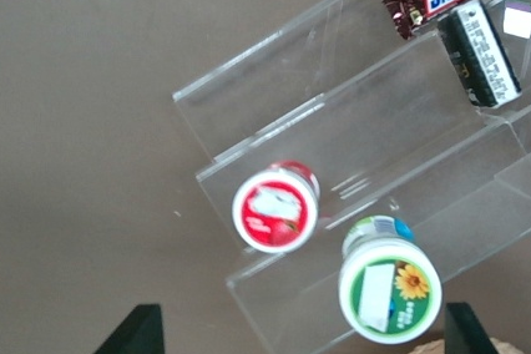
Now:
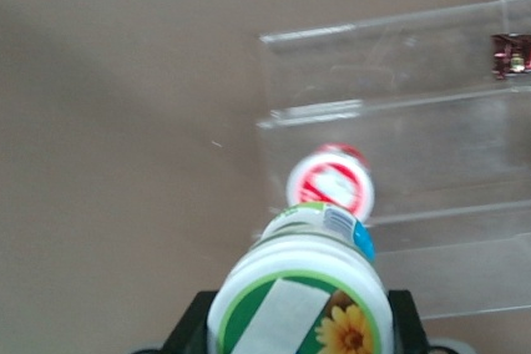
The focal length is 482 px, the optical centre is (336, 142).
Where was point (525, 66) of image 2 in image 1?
[423, 16]
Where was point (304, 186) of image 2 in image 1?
[248, 216]
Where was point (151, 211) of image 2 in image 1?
[143, 303]
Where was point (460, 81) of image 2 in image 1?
[375, 55]
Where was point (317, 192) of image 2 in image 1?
[260, 217]
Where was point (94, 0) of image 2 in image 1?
[5, 129]
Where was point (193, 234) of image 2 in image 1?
[192, 308]
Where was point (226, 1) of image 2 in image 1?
[127, 77]
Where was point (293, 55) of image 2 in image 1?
[211, 99]
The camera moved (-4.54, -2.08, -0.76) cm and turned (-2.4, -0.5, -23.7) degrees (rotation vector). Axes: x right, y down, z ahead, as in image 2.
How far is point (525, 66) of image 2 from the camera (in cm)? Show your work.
In image 1: (423, 16)
Lens distortion: small
Corrected for the turn = (423, 16) rotated by (2.4, 0.5, 23.7) degrees = (476, 42)
Shift in x = 476 - 525 = -49 px
Pixels from centre = 476 - 336 = 140 px
Depth = (focal length * move right - pixels from centre * move ahead) / shift = (482 * (-4.54) - 140 * (-0.76)) / (-49) = (-2188.28 - (-106.4)) / (-49) = -2081.88 / (-49) = 42.5 cm
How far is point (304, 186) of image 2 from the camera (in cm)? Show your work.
In image 1: (248, 216)
Lens distortion: small
Corrected for the turn = (248, 216) rotated by (2.4, 0.5, 23.7) degrees = (234, 155)
Shift in x = 234 - 304 = -70 px
Pixels from centre = 234 - 336 = -102 px
Depth = (focal length * move right - pixels from centre * move ahead) / shift = (482 * (-4.54) - (-102) * (-0.76)) / (-70) = (-2188.28 - 77.52) / (-70) = -2265.8 / (-70) = 32.4 cm
